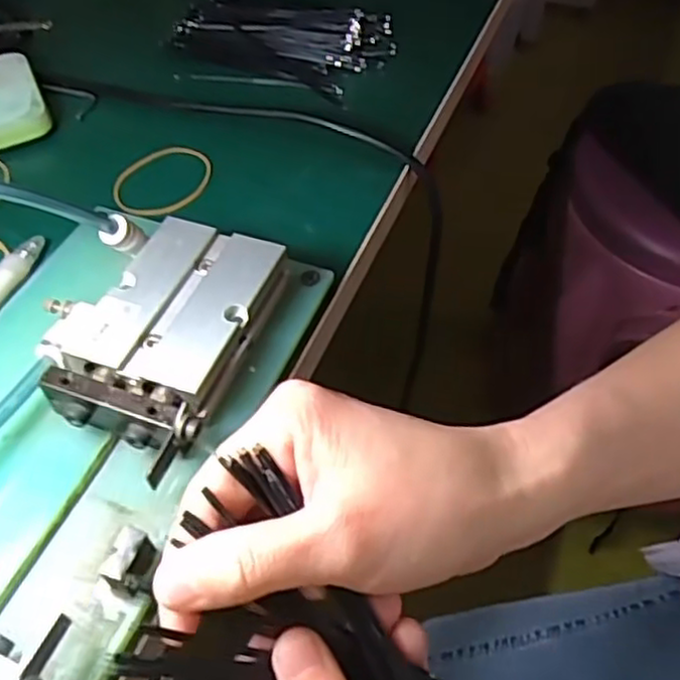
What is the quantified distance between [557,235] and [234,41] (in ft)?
1.737

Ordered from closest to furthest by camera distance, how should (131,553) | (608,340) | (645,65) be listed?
(131,553)
(608,340)
(645,65)

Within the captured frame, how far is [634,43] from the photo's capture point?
1603mm

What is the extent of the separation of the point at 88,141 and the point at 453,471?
28.3 centimetres

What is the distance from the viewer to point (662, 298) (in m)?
0.692

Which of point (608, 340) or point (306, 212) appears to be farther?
point (608, 340)

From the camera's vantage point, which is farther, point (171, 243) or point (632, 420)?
point (171, 243)

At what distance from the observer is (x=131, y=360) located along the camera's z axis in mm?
257

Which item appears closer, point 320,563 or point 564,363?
point 320,563

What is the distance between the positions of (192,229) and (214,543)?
137mm

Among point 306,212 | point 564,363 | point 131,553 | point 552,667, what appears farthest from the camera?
point 564,363

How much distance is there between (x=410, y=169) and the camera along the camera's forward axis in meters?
0.360

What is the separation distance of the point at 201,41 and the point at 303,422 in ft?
0.960

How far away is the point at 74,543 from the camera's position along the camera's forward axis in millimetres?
240

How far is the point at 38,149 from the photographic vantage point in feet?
1.261

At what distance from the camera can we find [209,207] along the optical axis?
34.9 cm

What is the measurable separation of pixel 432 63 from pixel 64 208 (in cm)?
24.7

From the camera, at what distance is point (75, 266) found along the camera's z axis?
31.2 centimetres

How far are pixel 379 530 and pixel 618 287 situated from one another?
0.597 meters

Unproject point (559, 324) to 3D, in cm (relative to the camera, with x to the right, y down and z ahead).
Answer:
(25.9, -1.8, 85.0)

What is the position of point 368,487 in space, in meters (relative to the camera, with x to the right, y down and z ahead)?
(0.008, 0.041, 0.204)

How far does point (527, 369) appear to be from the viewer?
93.3 cm

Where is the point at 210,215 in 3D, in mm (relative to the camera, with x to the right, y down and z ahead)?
(-62, -60, 348)
